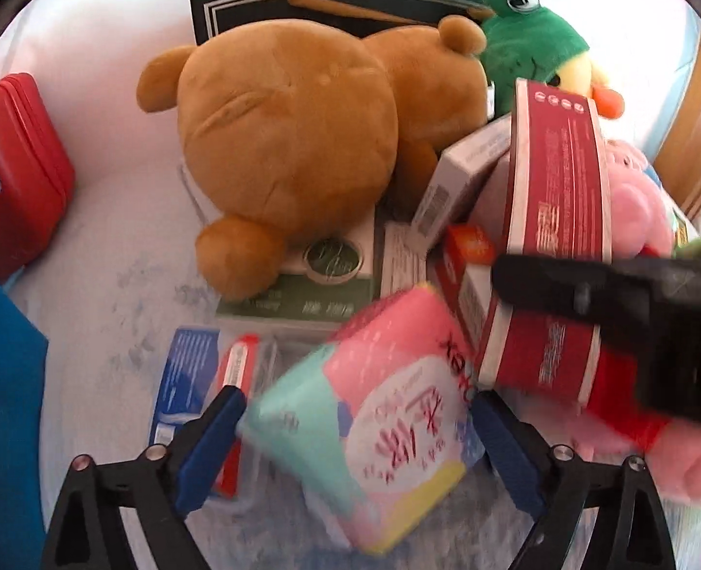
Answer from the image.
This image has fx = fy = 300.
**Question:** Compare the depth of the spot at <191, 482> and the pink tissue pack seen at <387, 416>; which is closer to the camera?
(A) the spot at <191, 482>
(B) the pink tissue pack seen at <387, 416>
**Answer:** A

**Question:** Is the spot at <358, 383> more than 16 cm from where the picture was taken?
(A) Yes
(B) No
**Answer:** B

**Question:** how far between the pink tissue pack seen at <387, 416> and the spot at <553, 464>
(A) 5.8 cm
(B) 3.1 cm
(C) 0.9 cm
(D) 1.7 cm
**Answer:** A

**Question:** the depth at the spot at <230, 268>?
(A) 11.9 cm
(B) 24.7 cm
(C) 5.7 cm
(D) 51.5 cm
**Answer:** A

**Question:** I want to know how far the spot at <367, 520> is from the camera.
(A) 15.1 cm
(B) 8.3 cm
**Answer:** B

